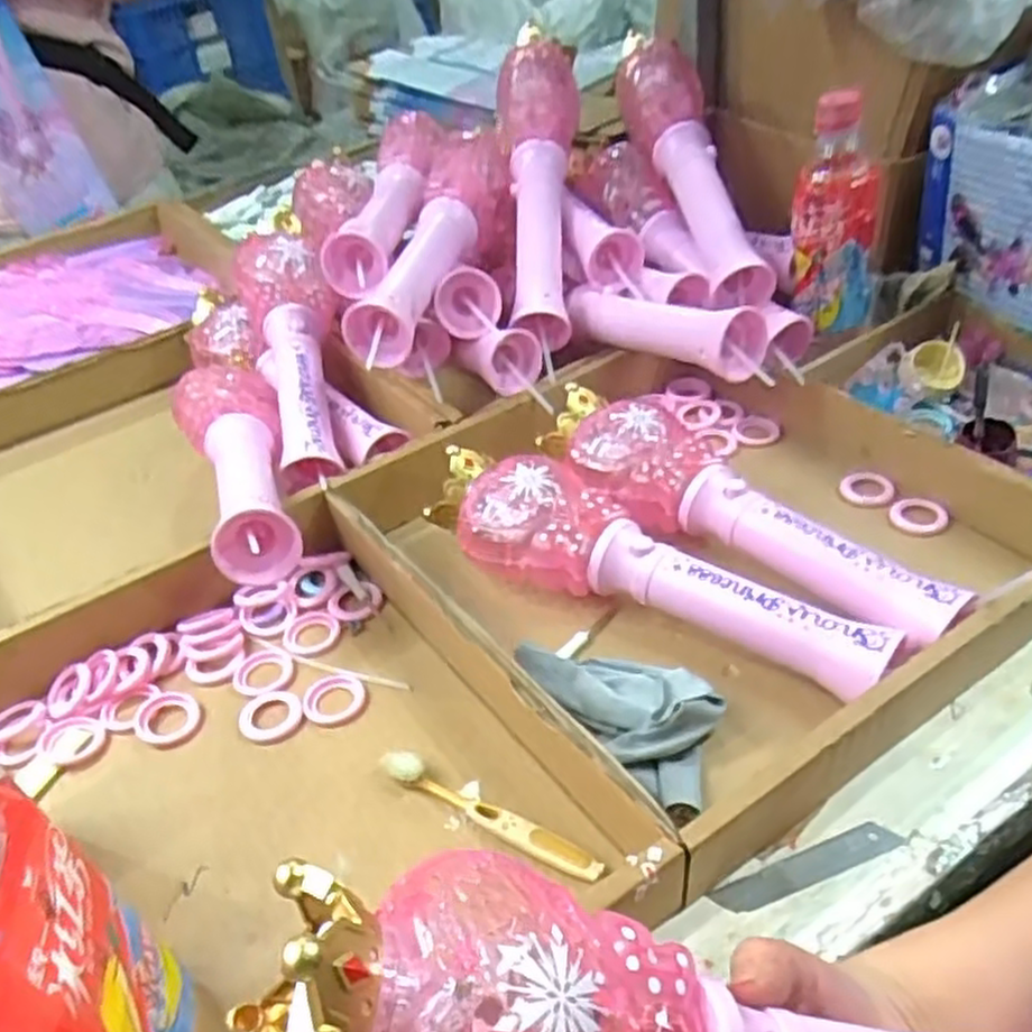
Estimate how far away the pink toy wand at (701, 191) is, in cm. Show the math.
Opposite edges: (640, 41), (742, 306)
True size parallel to the image plane ≈ 23.8 cm
Size in pixels = sqrt((742 - 640)^2 + (306 - 41)^2) = 284 px
Focal length ≈ 850 px
Distance = focal length * true size / size in pixels = 850 * 23.8 / 284 = 71.2 cm
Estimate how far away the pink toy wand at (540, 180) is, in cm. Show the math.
Opposite edges: (546, 38), (546, 371)
True size parallel to the image plane ≈ 27.5 cm
Size in pixels = 371 - 38 = 333 px
Distance = focal length * true size / size in pixels = 850 * 27.5 / 333 = 70.2 cm
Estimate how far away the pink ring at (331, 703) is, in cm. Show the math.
Opposite edges: (302, 700), (368, 700)
True size parallel to the image plane ≈ 4.1 cm
Size in pixels = 368 - 302 = 66 px
Distance = focal length * true size / size in pixels = 850 * 4.1 / 66 = 52.8 cm
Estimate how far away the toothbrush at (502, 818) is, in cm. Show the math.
Opposite edges: (385, 754), (602, 877)
True size parallel to the image plane ≈ 13.1 cm
Size in pixels = sqrt((602 - 385)^2 + (877 - 754)^2) = 249 px
Distance = focal length * true size / size in pixels = 850 * 13.1 / 249 = 44.7 cm
